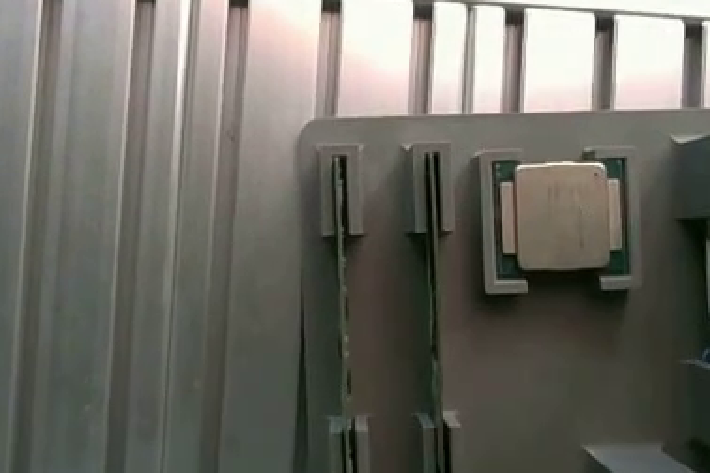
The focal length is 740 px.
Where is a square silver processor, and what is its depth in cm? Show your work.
Location: (564, 216)
Opposite edges: (561, 162), (565, 269)
Span in the image = sqrt((565 - 561)^2 + (269 - 162)^2) = 107 px
Real span: about 4.3 cm
Depth = focal length * real span / span in the image = 740 * 4.3 / 107 = 29.7 cm
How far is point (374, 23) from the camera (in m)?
0.318
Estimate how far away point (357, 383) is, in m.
0.305
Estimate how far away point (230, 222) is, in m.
0.312
